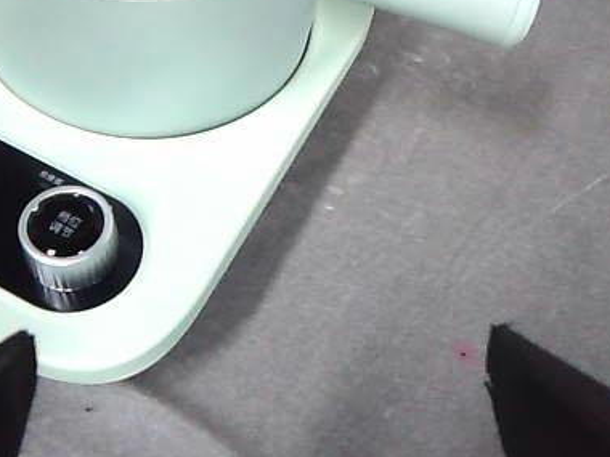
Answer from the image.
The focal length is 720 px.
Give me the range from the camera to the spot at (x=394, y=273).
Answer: 0.347 metres
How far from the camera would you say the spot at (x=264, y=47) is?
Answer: 0.277 metres
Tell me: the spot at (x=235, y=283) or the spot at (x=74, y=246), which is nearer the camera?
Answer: The spot at (x=74, y=246)
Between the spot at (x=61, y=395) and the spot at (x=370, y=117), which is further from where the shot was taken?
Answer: The spot at (x=370, y=117)
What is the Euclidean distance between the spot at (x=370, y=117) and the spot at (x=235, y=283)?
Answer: 0.123 metres
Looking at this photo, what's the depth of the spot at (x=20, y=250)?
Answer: 0.261 metres
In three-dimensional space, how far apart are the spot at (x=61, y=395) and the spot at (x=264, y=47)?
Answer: 0.162 metres
